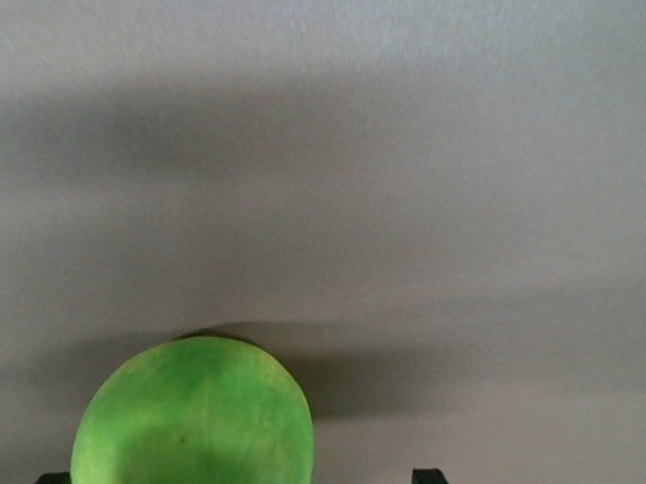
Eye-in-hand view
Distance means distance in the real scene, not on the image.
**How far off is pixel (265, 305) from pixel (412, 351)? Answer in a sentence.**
I'd say 5.6 cm.

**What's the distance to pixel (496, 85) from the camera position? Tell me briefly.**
Depth: 18.0 cm.

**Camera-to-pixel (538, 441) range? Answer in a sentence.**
That's 22.3 cm.

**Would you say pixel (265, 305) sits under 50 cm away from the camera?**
Yes.

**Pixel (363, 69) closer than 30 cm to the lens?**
Yes.

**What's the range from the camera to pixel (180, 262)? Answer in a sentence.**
That's 19.9 cm.

